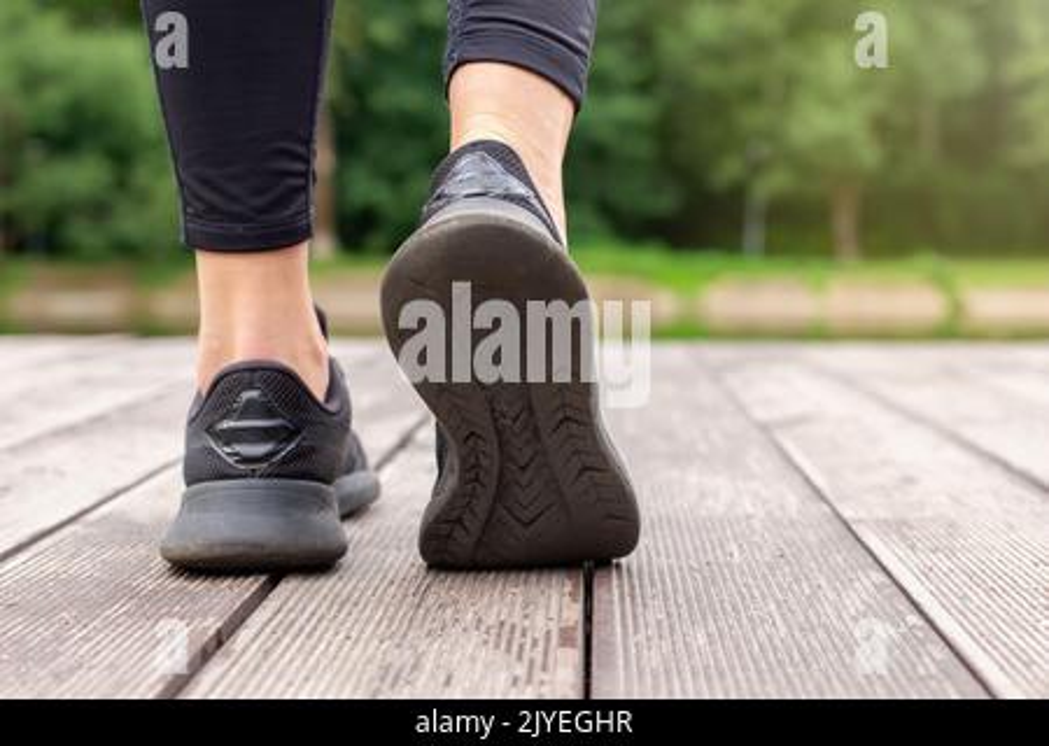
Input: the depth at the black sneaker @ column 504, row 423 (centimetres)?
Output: 108.9
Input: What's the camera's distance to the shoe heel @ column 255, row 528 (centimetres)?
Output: 113.3
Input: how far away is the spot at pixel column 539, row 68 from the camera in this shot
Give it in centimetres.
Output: 115.1
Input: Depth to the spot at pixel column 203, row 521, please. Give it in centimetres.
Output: 114.0
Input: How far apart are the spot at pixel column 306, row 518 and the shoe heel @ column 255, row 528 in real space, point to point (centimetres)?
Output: 2.8
